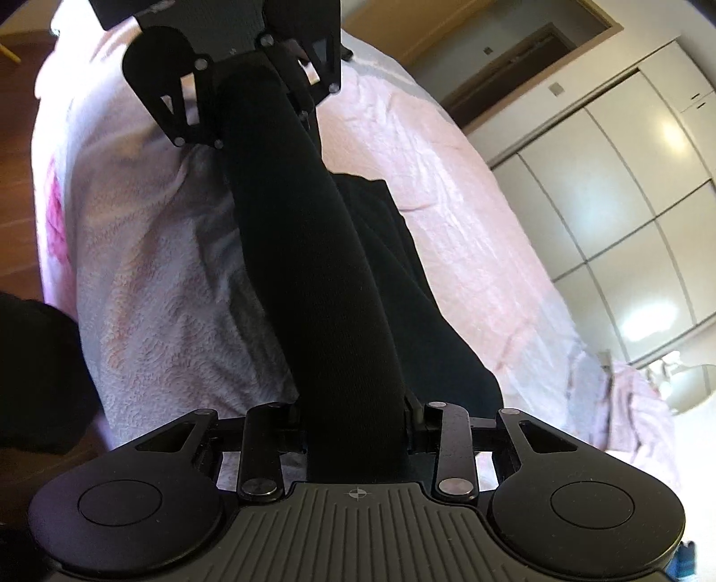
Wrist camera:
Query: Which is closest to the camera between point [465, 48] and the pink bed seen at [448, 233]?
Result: The pink bed seen at [448, 233].
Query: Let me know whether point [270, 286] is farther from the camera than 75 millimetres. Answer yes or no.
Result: Yes.
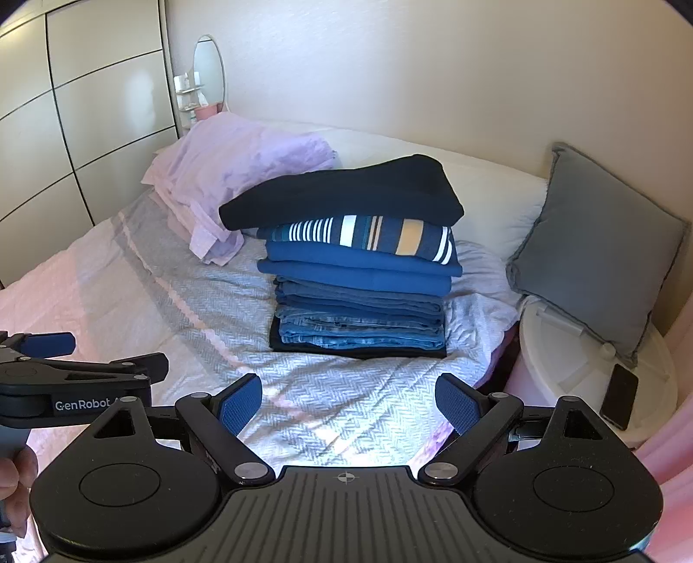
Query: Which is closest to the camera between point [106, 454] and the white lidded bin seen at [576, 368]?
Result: Point [106, 454].
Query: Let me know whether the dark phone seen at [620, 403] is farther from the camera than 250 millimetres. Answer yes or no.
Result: Yes.
